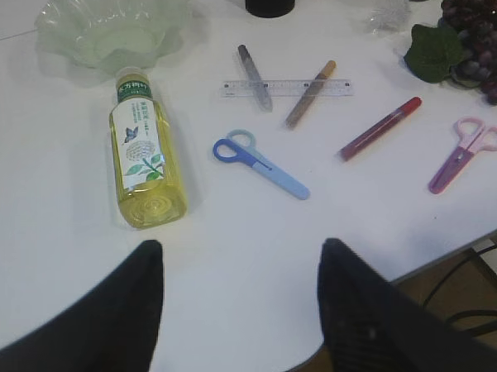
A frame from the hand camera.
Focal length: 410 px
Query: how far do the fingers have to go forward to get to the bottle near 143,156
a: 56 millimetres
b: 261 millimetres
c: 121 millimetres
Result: b: 261 millimetres
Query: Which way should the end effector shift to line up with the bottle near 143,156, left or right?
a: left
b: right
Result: a: left
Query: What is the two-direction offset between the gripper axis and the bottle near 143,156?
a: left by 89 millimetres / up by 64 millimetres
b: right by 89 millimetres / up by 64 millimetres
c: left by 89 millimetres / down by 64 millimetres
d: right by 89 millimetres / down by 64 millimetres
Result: c: left by 89 millimetres / down by 64 millimetres
